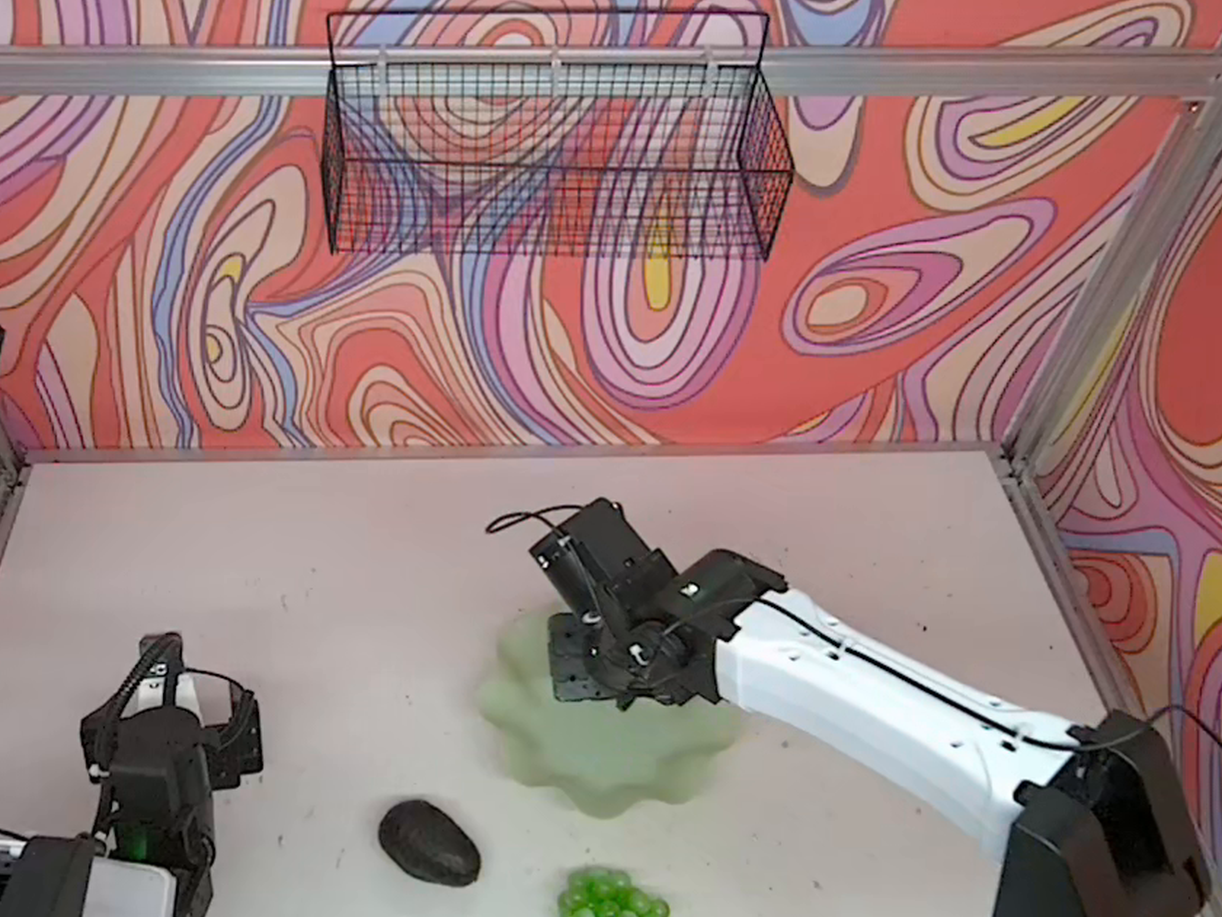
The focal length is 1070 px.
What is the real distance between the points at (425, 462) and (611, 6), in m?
0.530
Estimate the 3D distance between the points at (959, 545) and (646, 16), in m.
0.644
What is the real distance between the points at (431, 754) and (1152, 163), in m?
0.884
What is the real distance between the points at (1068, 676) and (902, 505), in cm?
24.9
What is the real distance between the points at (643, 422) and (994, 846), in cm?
81.6
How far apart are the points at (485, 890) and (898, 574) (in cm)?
57.0
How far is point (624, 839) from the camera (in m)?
0.928
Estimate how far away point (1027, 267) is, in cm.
110.5
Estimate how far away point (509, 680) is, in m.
0.998
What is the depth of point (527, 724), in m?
0.983
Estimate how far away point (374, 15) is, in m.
0.913
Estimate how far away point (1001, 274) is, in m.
1.121
